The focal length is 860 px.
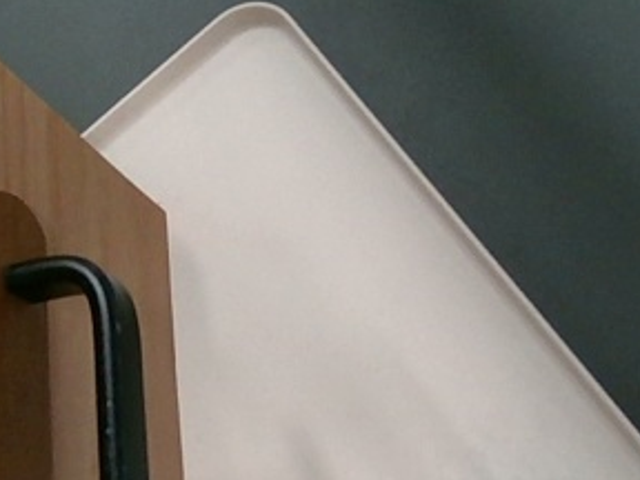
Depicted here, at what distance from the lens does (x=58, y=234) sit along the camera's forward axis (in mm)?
240

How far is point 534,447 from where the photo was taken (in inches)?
16.23

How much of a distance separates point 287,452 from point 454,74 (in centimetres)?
22.8

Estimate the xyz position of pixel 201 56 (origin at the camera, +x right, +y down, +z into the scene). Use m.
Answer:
(-0.075, -0.113, 0.551)

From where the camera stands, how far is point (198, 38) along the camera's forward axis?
0.546 meters

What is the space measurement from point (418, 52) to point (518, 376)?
195mm

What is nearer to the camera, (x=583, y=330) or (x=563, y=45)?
(x=583, y=330)

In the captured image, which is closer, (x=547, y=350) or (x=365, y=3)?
(x=547, y=350)

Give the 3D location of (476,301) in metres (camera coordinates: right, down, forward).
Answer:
(0.081, 0.032, 0.446)

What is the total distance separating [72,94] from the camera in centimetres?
57.6

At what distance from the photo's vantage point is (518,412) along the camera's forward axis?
0.421 m

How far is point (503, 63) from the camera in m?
0.486

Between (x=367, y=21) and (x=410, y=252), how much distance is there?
0.482ft

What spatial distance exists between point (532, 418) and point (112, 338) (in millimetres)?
278

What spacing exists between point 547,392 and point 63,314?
271 millimetres

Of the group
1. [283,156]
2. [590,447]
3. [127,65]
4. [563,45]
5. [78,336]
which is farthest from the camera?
[127,65]

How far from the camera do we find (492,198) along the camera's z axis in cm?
46.2

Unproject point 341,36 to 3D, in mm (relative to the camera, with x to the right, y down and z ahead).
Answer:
(12, -118, 525)

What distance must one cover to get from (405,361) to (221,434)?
11.0 cm

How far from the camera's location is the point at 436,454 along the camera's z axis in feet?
1.396

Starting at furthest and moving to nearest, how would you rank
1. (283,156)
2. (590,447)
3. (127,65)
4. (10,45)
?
1. (10,45)
2. (127,65)
3. (283,156)
4. (590,447)

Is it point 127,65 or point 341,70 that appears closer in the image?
point 341,70

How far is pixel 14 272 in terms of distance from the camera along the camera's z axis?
0.666 ft
